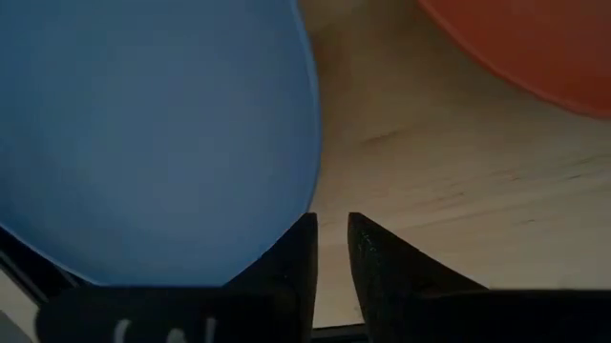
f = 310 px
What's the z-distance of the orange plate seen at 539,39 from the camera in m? about 0.101 m
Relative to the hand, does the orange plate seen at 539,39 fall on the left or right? right
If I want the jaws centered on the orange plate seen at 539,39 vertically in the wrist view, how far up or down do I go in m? up: 0.063 m
